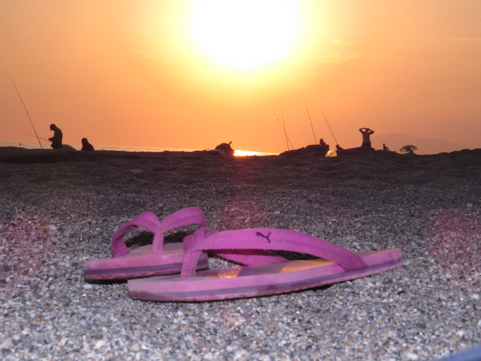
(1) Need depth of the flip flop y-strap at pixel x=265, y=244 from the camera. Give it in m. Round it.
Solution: Roughly 0.44 m.
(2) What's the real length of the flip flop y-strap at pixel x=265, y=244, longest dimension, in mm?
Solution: It's about 159 mm long.
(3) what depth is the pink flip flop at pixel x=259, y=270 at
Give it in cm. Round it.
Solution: Close to 48 cm.
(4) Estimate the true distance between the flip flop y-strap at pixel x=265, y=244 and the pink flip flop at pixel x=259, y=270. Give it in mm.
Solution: Close to 49 mm.
